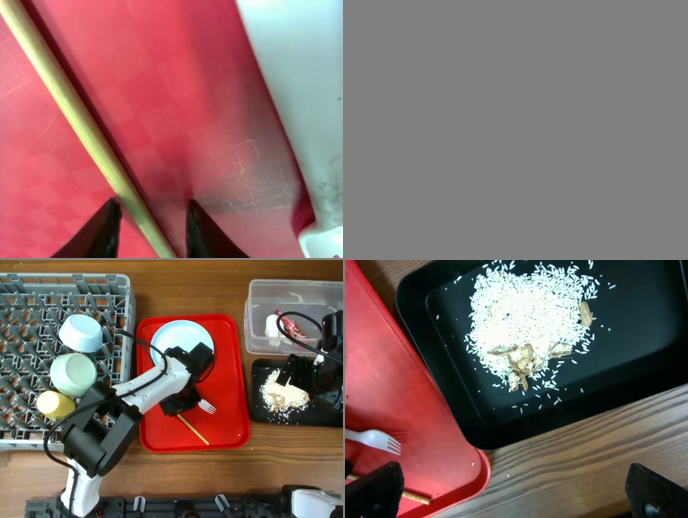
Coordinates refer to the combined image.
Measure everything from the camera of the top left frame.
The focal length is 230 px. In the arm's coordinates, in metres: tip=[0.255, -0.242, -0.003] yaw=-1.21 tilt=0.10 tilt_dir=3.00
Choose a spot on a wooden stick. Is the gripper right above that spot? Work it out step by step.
Wooden stick: pixel (78, 122)
Spot straight below the gripper: (151, 208)
Gap right in the picture: about -0.023 m
Gap up in the picture: about 0.041 m
Picture right, in the arm's axes = (cos(yaw), sin(yaw)) = (cos(-1.21), sin(-1.21)) = (0.353, -0.936)
Picture up, in the arm's axes = (-sin(yaw), cos(yaw)) = (0.936, 0.353)
Move = gap right * picture right + gap up * picture up = -0.023 * (0.353, -0.936) + 0.041 * (0.936, 0.353) = (0.030, 0.036) m
Goal = tip + move = (0.255, -0.242) + (0.030, 0.036) = (0.285, -0.206) m
Distance to move = sqrt(0.030^2 + 0.036^2) = 0.047 m
Lined up (within 0.02 m)? 0.047 >= 0.02, so no
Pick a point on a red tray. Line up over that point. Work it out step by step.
Red tray: pixel (196, 93)
Spot straight below the gripper: (151, 208)
Gap right in the picture: about 0.014 m
Gap up in the picture: about 0.050 m
Picture right, in the arm's axes = (cos(yaw), sin(yaw)) = (cos(-1.21), sin(-1.21)) = (0.353, -0.936)
Picture up, in the arm's axes = (-sin(yaw), cos(yaw)) = (0.936, 0.353)
Move = gap right * picture right + gap up * picture up = 0.014 * (0.353, -0.936) + 0.050 * (0.936, 0.353) = (0.052, 0.005) m
Goal = tip + move = (0.255, -0.242) + (0.052, 0.005) = (0.307, -0.237) m
Distance to move = sqrt(0.052^2 + 0.005^2) = 0.052 m
Already lined up (within 0.02 m)? 0.052 >= 0.02, so no
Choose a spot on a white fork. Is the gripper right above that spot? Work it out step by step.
White fork: pixel (314, 93)
Spot straight below the gripper: (151, 208)
Gap right in the picture: about 0.045 m
Gap up in the picture: about 0.055 m
Picture right, in the arm's axes = (cos(yaw), sin(yaw)) = (cos(-1.21), sin(-1.21)) = (0.353, -0.936)
Picture up, in the arm's axes = (-sin(yaw), cos(yaw)) = (0.936, 0.353)
Move = gap right * picture right + gap up * picture up = 0.045 * (0.353, -0.936) + 0.055 * (0.936, 0.353) = (0.067, -0.023) m
Goal = tip + move = (0.255, -0.242) + (0.067, -0.023) = (0.322, -0.265) m
Distance to move = sqrt(0.067^2 + (-0.023)^2) = 0.071 m
Lined up (within 0.02 m)? 0.071 >= 0.02, so no
